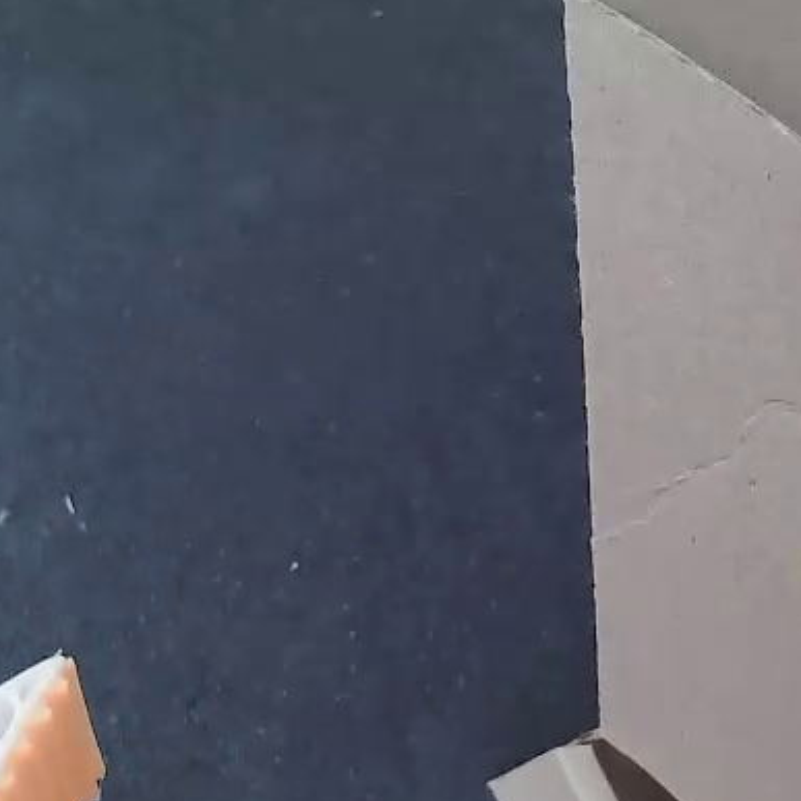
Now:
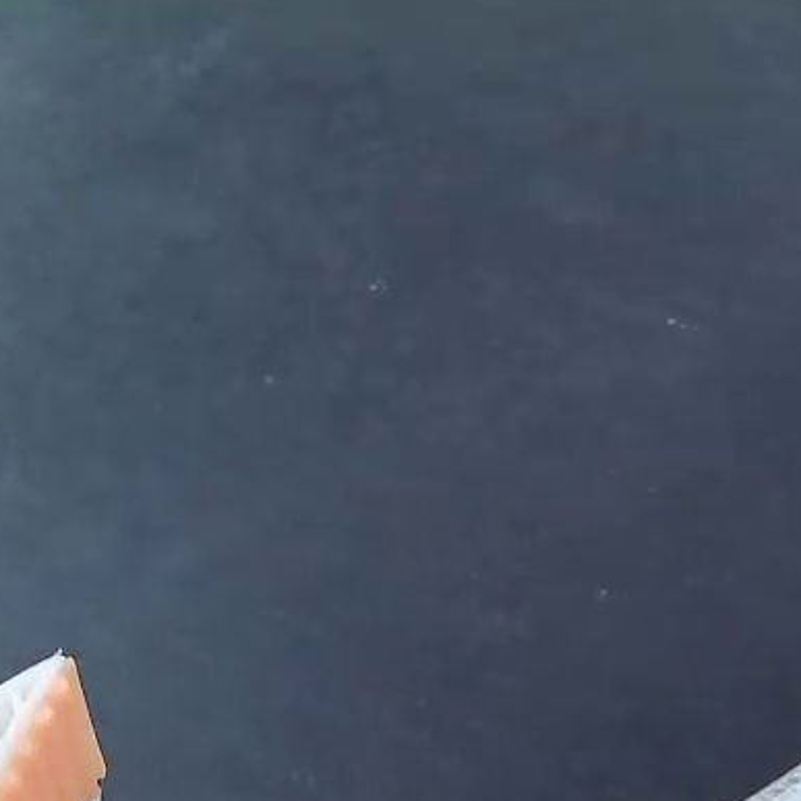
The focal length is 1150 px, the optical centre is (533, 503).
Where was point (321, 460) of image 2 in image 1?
[427, 102]
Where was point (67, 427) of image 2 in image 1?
[111, 41]
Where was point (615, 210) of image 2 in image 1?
out of view
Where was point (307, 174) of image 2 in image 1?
out of view
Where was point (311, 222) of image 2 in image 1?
out of view
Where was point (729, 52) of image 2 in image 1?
out of view
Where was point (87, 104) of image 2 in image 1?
out of view
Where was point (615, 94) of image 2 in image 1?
out of view
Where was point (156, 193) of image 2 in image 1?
out of view
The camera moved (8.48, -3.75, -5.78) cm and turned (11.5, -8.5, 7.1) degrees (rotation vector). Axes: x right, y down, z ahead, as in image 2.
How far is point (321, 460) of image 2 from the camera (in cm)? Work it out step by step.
Match in image 1: (427, 102)
Lens distortion: too large to triangulate
Depth by eye ≈ 41.1 cm
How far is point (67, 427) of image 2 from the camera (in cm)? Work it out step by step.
Match in image 1: (111, 41)
Lens distortion: too large to triangulate
Depth by eye ≈ 42.1 cm
